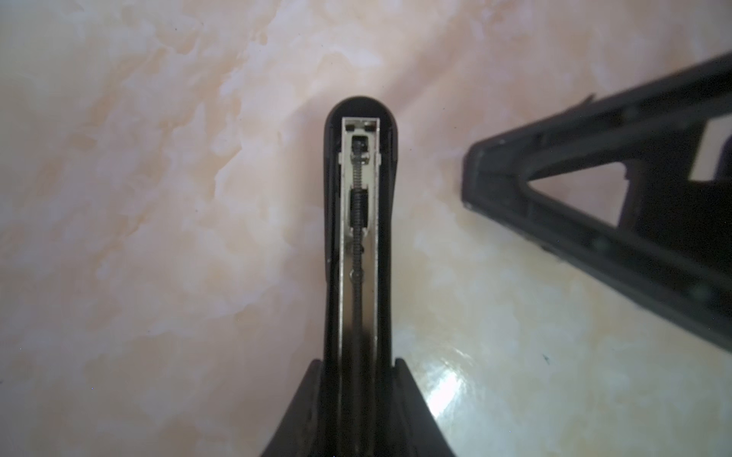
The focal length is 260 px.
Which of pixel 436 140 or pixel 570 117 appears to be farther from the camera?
pixel 436 140

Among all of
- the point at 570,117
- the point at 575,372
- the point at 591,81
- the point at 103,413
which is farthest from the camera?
the point at 591,81

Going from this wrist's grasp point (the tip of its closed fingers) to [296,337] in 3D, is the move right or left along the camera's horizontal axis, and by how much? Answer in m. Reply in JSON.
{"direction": "left", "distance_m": 0.026}

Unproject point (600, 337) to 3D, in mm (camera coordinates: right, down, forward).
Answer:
(126, 53, 132)

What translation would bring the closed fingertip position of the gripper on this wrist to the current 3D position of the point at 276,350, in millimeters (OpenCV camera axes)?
(-34, -1, 17)

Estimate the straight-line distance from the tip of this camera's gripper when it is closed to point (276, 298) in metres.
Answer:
0.046

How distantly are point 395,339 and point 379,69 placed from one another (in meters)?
0.131

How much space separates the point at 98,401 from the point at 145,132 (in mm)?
106

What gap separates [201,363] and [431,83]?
0.169m

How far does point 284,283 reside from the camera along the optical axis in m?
0.116

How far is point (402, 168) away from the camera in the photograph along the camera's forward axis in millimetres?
132

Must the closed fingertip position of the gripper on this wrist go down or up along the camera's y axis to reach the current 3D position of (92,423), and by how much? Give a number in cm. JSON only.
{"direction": "down", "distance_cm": 2.0}

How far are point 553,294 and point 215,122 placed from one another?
0.188 meters

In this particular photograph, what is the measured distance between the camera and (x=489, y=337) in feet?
0.409

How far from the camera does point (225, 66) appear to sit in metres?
0.128

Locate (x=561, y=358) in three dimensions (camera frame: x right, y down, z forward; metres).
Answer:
(0.102, 0.061, 0.128)

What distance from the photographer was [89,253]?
0.107 meters

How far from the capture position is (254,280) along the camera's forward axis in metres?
0.114

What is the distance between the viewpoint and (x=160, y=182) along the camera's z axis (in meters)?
0.115

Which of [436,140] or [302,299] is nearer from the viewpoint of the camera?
[302,299]

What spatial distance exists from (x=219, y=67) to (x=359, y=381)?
14.6 centimetres

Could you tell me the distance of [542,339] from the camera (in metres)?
0.128

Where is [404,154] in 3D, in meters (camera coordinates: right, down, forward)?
(0.025, -0.036, 0.133)

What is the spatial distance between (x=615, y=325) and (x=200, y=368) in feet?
0.665

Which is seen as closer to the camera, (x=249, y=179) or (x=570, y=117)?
(x=570, y=117)

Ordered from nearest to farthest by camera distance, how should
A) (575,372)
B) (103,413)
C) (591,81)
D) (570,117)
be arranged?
(570,117), (103,413), (575,372), (591,81)

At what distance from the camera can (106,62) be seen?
0.121 metres
